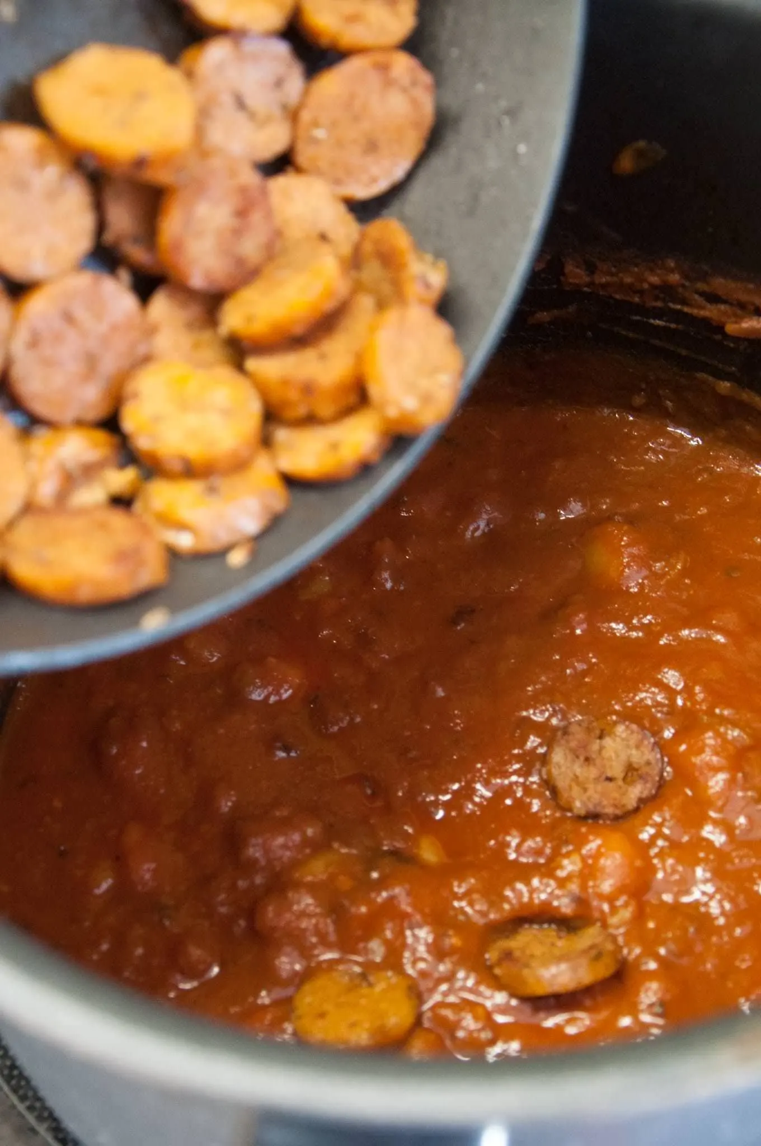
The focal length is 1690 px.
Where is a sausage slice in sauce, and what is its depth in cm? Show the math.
Location: (553, 957)
Edge pixels: (486, 961), (620, 951)
Span in the image = sqrt((620 - 486)^2 + (961 - 951)^2) = 134 px
Real span: about 2.8 cm
Distance from the camera = focal length * real span / span in the image = 1690 * 2.8 / 134 = 35.3 cm
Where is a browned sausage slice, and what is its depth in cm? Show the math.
Location: (118, 103)
Edge pixels: (34, 84), (194, 122)
Span in the image = sqrt((194 - 34)^2 + (122 - 84)^2) = 164 px
Real span: about 2.8 cm
Distance from the camera = focal length * real span / span in the image = 1690 * 2.8 / 164 = 28.9 cm
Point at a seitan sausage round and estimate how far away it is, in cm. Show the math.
Location: (76, 347)
Edge pixels: (40, 419), (110, 276)
Span in the image = sqrt((110 - 40)^2 + (419 - 276)^2) = 159 px
Real span: about 2.8 cm
Distance from the camera = focal length * real span / span in the image = 1690 * 2.8 / 159 = 29.8 cm
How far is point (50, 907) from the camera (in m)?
0.382
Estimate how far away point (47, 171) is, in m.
0.299
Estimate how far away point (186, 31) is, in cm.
32.0
